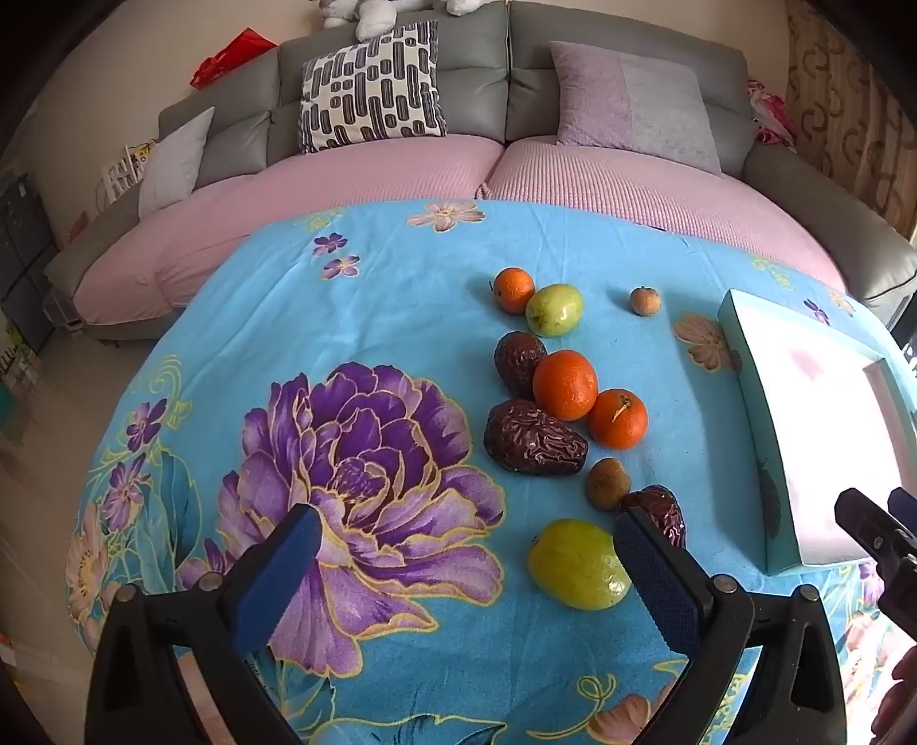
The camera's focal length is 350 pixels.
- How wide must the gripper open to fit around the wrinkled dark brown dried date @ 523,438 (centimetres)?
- 3.3 centimetres
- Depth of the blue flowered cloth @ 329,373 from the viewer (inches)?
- 9.0 inches
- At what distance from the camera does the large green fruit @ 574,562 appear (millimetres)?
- 127 millimetres
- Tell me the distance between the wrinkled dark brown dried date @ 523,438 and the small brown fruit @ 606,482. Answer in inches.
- 1.9 inches
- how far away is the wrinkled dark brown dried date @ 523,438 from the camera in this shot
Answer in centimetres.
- 16.8 centimetres
